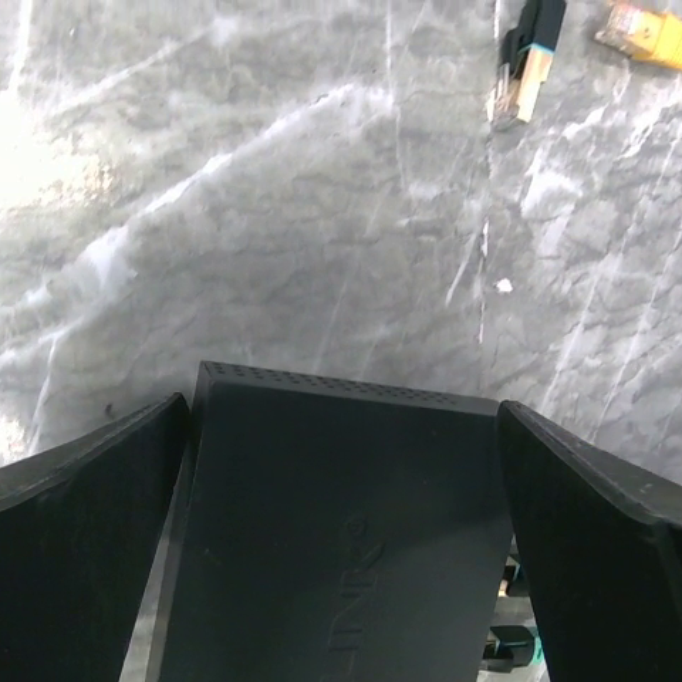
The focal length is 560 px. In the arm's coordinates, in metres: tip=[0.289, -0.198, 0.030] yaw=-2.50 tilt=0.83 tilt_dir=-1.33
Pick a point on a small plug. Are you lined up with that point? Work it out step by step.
Small plug: at (527, 46)
Spot straight below the gripper: (338, 410)
Gap right in the image ~ 0.061 m
Gap up in the image ~ 0.103 m
Image right, in the arm's axes = (cos(yaw), sin(yaw)) = (cos(-2.50), sin(-2.50)) = (-0.801, -0.598)
Image up, in the arm's axes = (-sin(yaw), cos(yaw)) = (0.598, -0.801)
Move = gap right * image right + gap up * image up = 0.061 * (-0.801, -0.598) + 0.103 * (0.598, -0.801) = (0.013, -0.119) m
New position = tip + move = (0.289, -0.198) + (0.013, -0.119) = (0.302, -0.317) m
Length of the move = sqrt(0.013**2 + (-0.119)**2) = 0.120 m
Lined up (within 0.02 m)? 0.120 >= 0.02, so no
